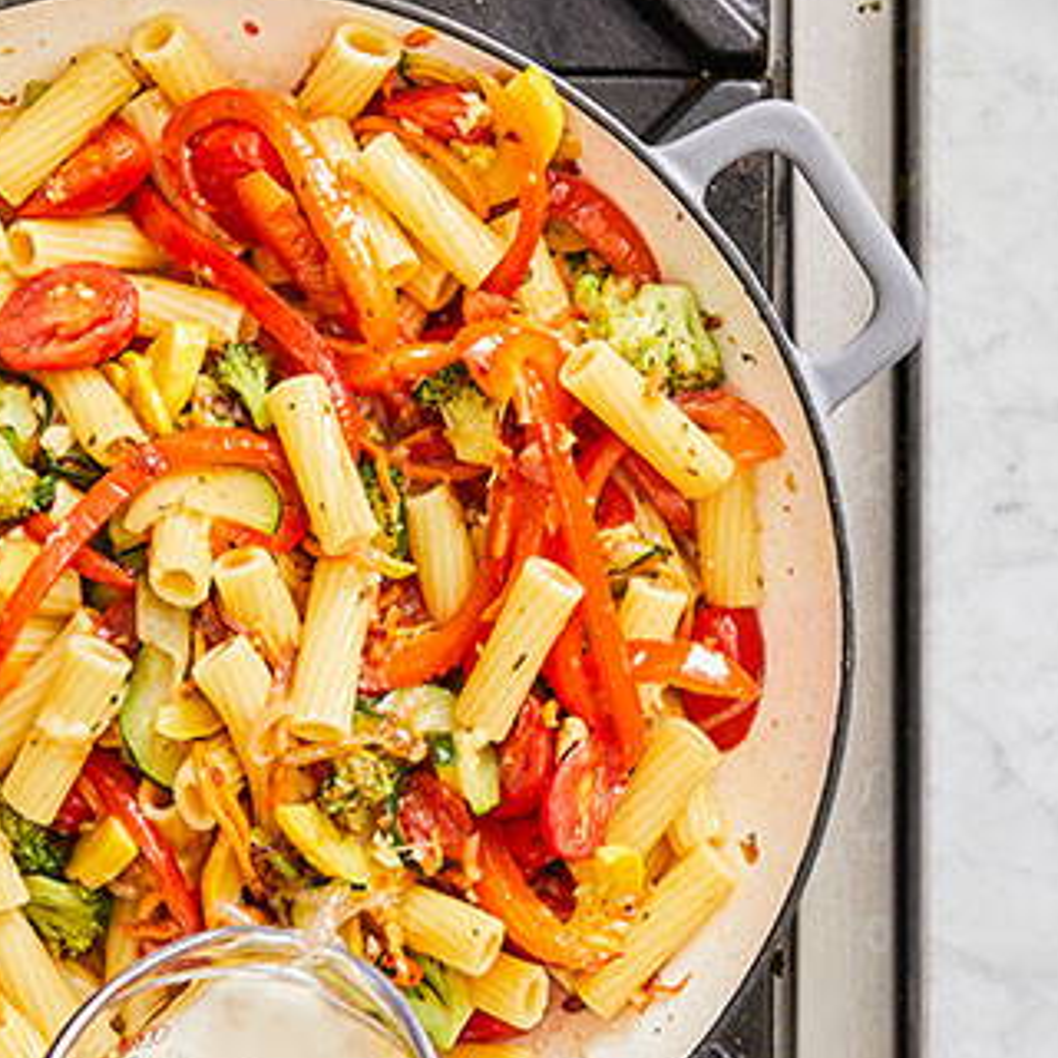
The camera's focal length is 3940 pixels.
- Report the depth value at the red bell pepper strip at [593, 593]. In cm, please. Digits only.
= 89.0
